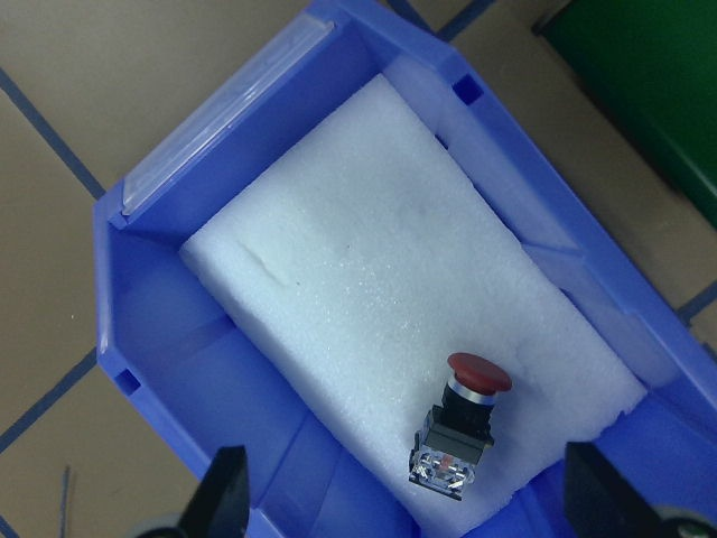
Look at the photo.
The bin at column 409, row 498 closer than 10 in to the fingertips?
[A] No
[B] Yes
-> B
